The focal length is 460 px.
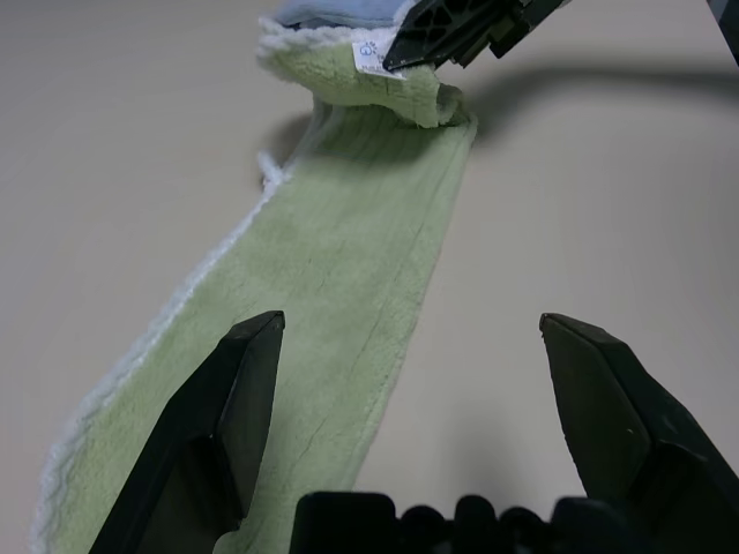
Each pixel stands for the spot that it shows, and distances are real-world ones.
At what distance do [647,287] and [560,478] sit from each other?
120mm

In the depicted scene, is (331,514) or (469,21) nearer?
(331,514)

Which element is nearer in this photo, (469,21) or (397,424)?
(397,424)

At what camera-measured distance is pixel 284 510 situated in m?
0.18

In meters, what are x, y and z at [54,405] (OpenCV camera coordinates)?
(-0.159, 0.063, 0.227)

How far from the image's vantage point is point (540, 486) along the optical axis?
17.7cm

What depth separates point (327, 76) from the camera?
11.77 inches

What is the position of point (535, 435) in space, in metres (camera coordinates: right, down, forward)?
(0.070, 0.065, 0.191)

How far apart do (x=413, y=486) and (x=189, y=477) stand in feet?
0.42

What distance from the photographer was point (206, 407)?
81mm

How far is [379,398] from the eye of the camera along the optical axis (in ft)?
0.69

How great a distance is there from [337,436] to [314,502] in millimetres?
141

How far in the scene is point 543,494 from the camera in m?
0.17

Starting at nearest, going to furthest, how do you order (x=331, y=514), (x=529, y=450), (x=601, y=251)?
1. (x=331, y=514)
2. (x=529, y=450)
3. (x=601, y=251)

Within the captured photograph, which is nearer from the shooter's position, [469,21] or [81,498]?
[81,498]

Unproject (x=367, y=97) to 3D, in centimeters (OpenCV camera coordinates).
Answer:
(-0.1, -12.4, 30.5)

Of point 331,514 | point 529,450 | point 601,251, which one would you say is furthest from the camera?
point 601,251

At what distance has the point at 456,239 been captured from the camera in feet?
0.91

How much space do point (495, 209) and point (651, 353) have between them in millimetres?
126

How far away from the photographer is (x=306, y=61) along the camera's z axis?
0.981 ft

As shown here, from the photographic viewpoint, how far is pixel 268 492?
183mm

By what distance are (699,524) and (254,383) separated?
0.08 m

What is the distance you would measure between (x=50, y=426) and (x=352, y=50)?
0.893ft
